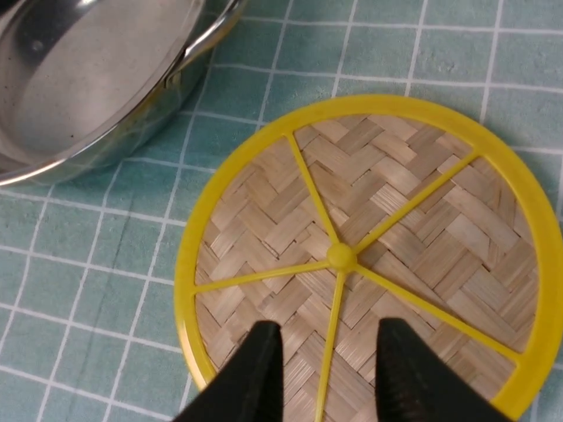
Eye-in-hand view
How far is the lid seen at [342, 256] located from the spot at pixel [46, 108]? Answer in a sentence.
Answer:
The distance separating the lid seen at [342, 256] and the spot at pixel [46, 108] is roughly 24.8 centimetres.
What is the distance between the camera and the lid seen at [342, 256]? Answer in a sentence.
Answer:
The lid seen at [342, 256] is at a depth of 26.8 centimetres.
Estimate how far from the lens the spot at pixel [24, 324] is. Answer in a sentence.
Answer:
In camera coordinates, the spot at pixel [24, 324] has a depth of 34.7 centimetres.
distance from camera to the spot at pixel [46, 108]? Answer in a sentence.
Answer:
In this image, the depth of the spot at pixel [46, 108] is roughly 38.5 centimetres.
